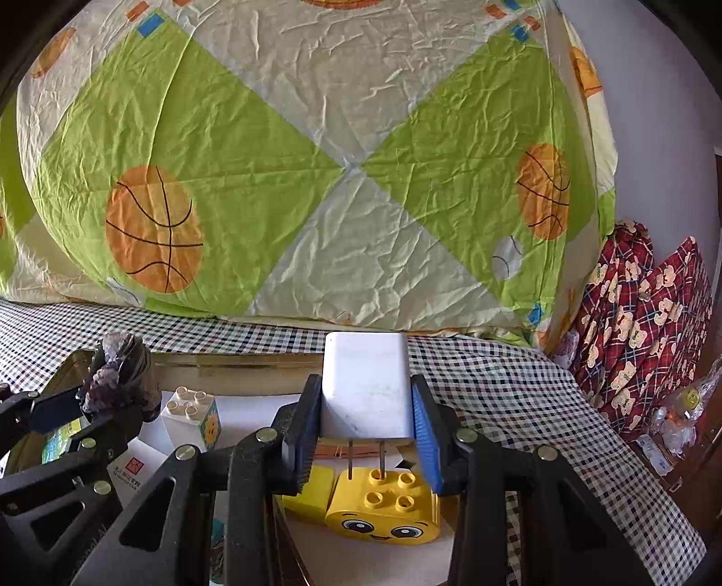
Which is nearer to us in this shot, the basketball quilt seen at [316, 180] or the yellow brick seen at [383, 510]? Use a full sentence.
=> In the comparison between the basketball quilt seen at [316, 180] and the yellow brick seen at [383, 510], the closer to the camera is the yellow brick.
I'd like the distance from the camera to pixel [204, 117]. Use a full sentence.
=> Along the camera's viewing axis, pixel [204, 117] is 219 millimeters out.
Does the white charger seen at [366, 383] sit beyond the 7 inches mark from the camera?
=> no
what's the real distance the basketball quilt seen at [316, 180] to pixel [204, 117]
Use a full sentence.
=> The direct distance between the basketball quilt seen at [316, 180] and pixel [204, 117] works out to 162 millimeters.
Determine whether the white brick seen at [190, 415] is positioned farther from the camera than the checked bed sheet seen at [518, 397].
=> no
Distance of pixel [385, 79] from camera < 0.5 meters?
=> yes
